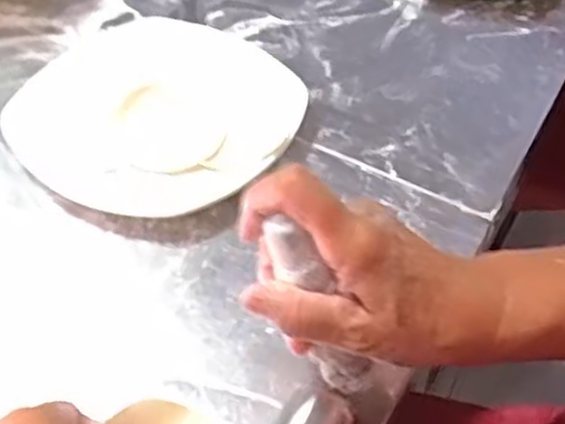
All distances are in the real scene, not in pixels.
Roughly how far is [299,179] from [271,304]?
0.191 ft

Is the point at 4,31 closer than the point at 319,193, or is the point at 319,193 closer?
the point at 319,193

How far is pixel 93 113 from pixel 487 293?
313mm

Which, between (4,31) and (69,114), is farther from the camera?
(4,31)

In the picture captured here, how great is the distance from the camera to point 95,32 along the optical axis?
1.996 ft

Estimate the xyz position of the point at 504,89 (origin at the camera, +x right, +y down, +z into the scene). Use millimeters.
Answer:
(169, -93, 562)

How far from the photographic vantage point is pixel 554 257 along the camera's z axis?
361mm

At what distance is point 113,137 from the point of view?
1.685ft

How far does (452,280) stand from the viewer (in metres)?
0.339

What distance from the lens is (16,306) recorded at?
0.451 meters

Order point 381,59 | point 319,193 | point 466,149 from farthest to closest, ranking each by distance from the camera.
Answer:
point 381,59 > point 466,149 > point 319,193

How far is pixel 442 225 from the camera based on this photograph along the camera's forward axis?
0.481 meters

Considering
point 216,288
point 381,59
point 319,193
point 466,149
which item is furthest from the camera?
point 381,59

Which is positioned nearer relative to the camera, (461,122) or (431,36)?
(461,122)

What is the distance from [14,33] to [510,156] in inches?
15.49

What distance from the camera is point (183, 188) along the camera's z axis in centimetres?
48.1

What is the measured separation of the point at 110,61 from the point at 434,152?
248 mm

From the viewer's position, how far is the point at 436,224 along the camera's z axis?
481 mm

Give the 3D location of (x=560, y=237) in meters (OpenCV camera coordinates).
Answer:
(0.324, 0.030, 0.863)

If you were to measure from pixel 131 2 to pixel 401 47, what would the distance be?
8.96 inches

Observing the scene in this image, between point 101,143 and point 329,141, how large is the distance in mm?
153

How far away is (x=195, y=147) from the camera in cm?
50.6

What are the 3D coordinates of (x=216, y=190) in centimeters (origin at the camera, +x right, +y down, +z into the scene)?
(-4.1, -1.3, 48.1)
